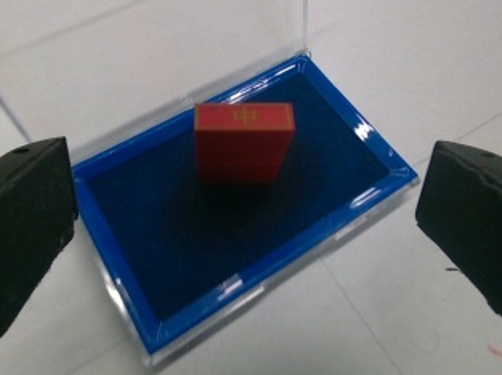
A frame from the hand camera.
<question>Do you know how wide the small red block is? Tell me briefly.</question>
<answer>To grasp the small red block, the gripper must open about 3.3 cm.</answer>
